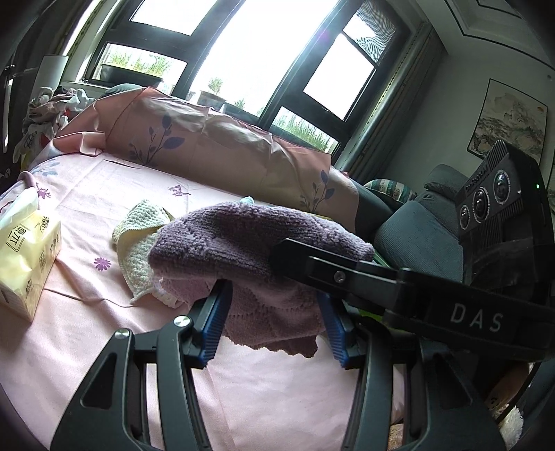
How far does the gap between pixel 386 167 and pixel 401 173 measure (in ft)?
0.47

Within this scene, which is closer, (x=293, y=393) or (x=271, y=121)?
(x=293, y=393)

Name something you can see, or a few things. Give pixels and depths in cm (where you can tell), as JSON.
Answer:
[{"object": "purple knitted towel", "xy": [243, 239], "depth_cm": 11.0}, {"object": "pink bolster", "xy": [208, 139], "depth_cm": 55.9}, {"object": "pink bed sheet", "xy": [104, 194], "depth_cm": 28.6}, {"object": "yellow tissue pack", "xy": [24, 250]}, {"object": "cream knitted cloth", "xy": [139, 243], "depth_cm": 22.0}]

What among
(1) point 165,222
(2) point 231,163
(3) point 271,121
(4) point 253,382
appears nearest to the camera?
(4) point 253,382

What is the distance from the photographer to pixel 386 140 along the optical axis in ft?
4.28

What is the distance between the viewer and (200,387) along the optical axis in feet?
0.47

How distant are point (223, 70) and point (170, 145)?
2.836ft

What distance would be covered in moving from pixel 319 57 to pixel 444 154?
107.7 cm

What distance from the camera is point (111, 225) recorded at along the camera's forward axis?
25.0 centimetres

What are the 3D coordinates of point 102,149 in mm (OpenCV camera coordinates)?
(-471, -208, 399)

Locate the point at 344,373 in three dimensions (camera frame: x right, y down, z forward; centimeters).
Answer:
(9.0, 19.8, 22.9)

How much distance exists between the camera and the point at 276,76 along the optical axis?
111.4 centimetres

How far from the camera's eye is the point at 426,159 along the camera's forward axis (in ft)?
3.96

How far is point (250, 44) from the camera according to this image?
930 millimetres

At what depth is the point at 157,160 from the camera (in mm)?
521

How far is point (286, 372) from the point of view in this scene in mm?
202

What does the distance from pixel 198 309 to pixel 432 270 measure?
925 mm

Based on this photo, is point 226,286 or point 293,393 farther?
point 293,393
